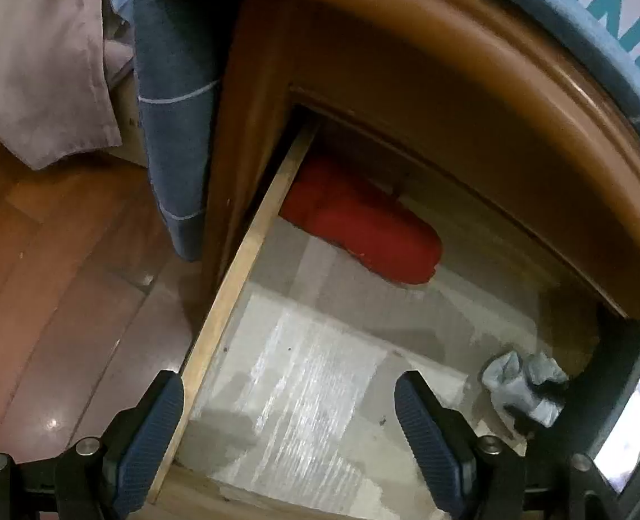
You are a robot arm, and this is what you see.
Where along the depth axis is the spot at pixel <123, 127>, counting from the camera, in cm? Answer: The spot at pixel <123, 127> sits about 44.8 cm away.
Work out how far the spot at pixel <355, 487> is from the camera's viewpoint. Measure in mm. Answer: The camera is 218 mm from the spot at pixel <355, 487>.
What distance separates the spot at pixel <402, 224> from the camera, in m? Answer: It's about 0.264 m away.
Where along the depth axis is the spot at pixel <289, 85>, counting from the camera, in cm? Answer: Maybe 14.3 cm.
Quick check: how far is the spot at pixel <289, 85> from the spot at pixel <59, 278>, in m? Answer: roughly 0.485 m
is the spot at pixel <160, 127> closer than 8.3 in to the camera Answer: yes
